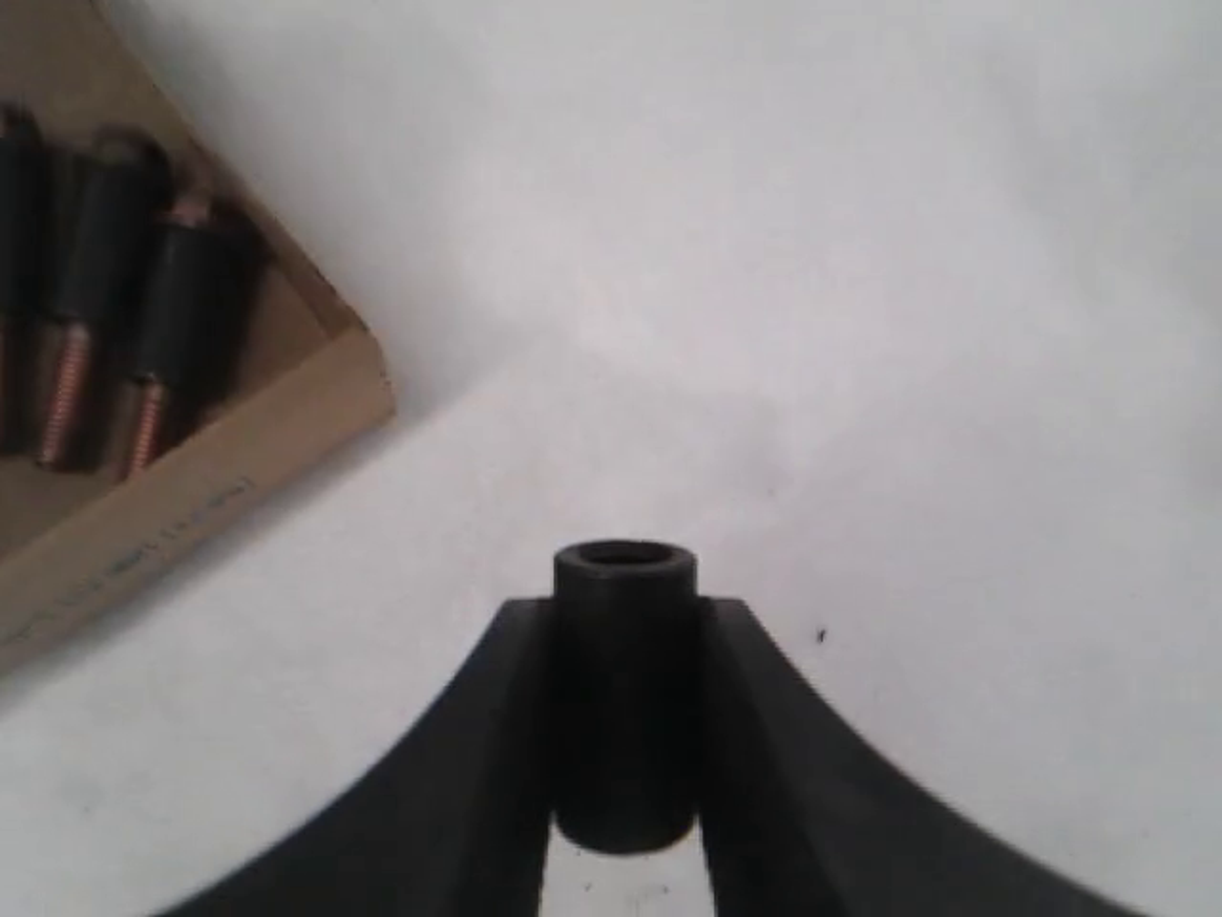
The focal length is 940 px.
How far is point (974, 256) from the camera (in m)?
0.266
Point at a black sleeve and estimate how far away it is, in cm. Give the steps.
Pixel: (627, 746)
Endpoints: (617, 855), (631, 542)
Span in the image = √((631 - 617)² + (855 - 542)²) = 313 px
Actual span ≈ 3.6 cm
Distance = focal length · actual span / span in the image = 940 · 3.6 / 313 = 10.8 cm
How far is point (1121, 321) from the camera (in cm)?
26.9
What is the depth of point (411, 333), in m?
0.236
